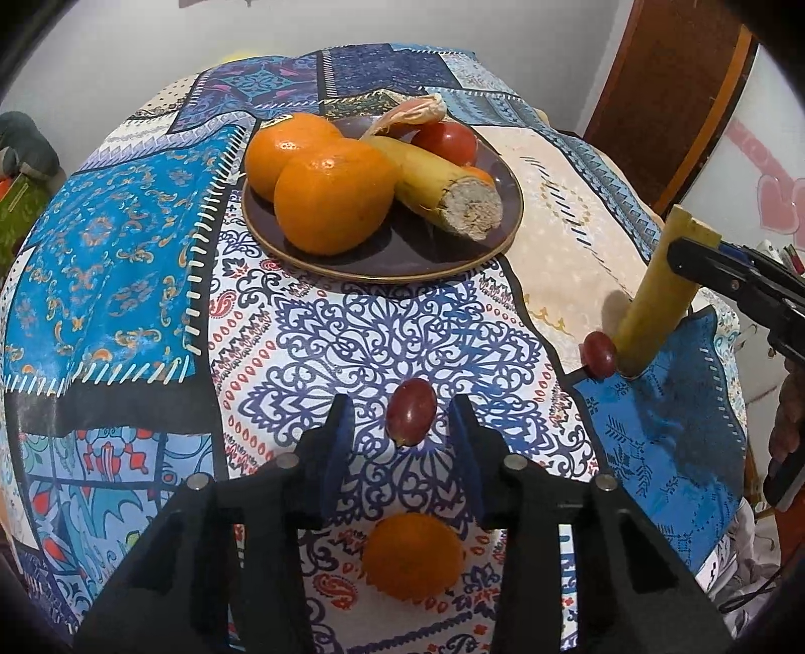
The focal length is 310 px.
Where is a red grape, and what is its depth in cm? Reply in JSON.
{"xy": [410, 413], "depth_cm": 11.6}
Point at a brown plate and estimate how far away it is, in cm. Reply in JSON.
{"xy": [402, 272], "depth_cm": 15.5}
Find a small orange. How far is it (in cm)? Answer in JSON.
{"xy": [412, 556], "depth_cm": 7.7}
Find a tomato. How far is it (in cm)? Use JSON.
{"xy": [448, 141], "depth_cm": 17.8}
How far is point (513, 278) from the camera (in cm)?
17.3
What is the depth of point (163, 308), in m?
0.140
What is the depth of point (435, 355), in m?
0.144
